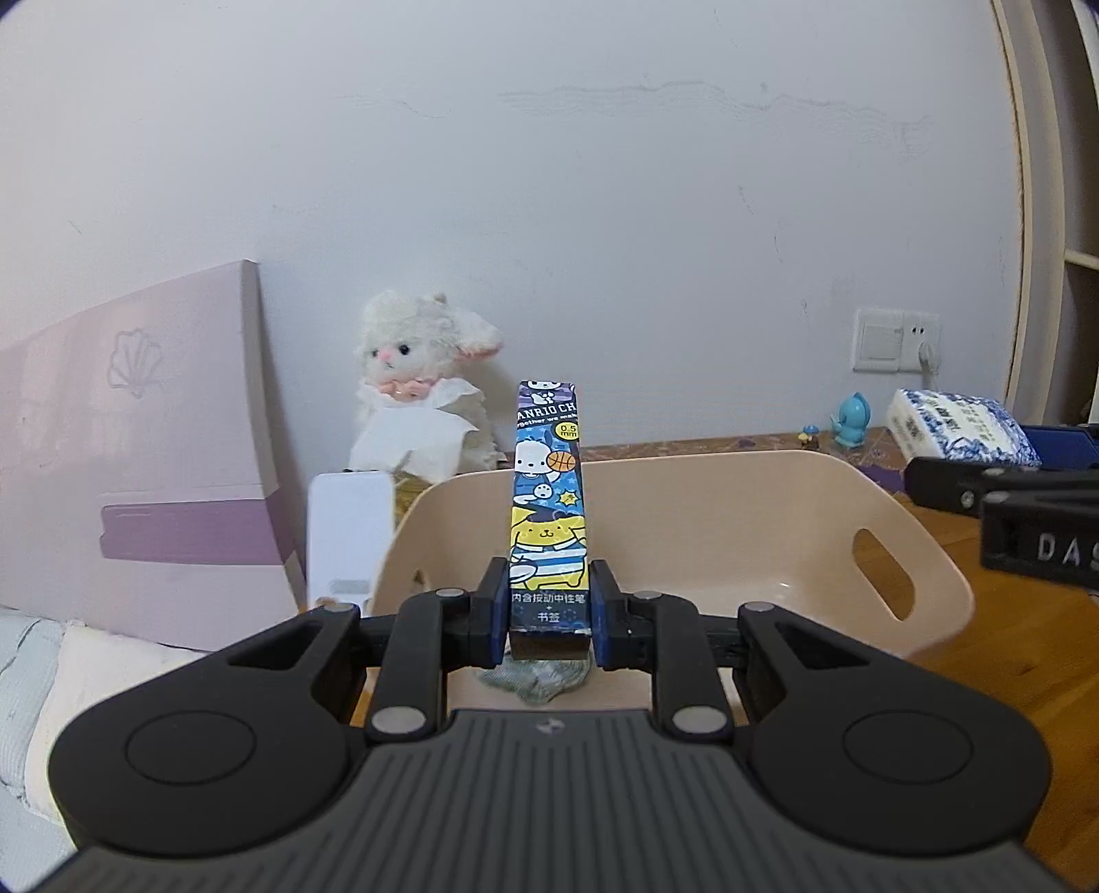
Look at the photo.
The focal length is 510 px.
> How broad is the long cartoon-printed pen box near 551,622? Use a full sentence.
The width across the long cartoon-printed pen box near 551,622 works out to 22 mm.
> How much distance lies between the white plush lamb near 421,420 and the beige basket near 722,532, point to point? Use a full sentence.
The straight-line distance between the white plush lamb near 421,420 and the beige basket near 722,532 is 273 mm.
